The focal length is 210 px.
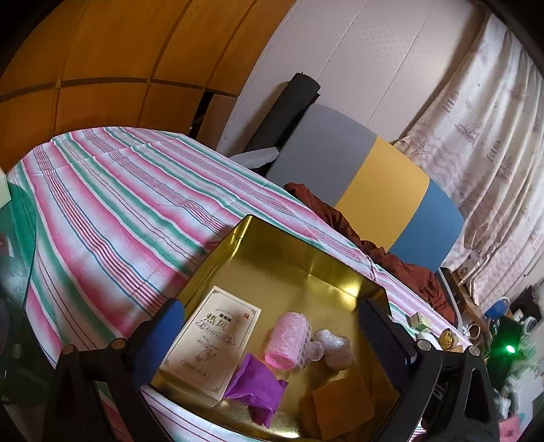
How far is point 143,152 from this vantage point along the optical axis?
1.410 feet

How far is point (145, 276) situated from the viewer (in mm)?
217

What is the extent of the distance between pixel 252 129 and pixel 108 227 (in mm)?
1262

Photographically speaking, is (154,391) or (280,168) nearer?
(154,391)

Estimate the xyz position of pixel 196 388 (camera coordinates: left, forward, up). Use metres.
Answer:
(0.052, 0.111, -0.106)

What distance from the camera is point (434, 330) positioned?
1.358ft

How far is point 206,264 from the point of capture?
0.227m

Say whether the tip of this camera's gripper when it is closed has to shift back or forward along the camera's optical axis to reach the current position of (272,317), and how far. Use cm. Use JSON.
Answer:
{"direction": "forward", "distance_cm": 12.8}

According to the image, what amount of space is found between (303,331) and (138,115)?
90.7 cm

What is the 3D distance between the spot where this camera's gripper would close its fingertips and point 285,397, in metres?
0.147

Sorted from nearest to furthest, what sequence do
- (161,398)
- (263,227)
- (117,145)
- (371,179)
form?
(161,398)
(263,227)
(117,145)
(371,179)

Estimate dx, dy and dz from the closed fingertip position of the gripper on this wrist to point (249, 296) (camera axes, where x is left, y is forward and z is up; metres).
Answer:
(0.028, 0.138, -0.044)

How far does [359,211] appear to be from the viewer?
0.970 metres

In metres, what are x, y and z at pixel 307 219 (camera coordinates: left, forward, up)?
(-0.090, 0.501, 0.044)

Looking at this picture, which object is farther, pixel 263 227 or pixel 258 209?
pixel 258 209

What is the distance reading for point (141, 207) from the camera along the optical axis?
296 millimetres

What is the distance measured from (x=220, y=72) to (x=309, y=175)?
75.0cm

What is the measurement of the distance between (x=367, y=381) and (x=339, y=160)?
0.943 meters

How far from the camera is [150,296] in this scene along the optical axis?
0.662 feet

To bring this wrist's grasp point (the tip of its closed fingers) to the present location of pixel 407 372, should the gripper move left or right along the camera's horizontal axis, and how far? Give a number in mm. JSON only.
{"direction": "right", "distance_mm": 51}

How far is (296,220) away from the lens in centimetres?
47.1

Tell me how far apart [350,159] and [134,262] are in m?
0.989

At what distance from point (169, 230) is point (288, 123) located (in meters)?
0.983

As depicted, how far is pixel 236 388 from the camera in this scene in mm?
136

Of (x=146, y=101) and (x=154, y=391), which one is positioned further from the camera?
(x=146, y=101)

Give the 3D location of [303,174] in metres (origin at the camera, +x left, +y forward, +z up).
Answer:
(-0.165, 0.999, 0.313)

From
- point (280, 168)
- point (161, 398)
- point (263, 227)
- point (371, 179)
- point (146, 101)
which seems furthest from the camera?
point (280, 168)
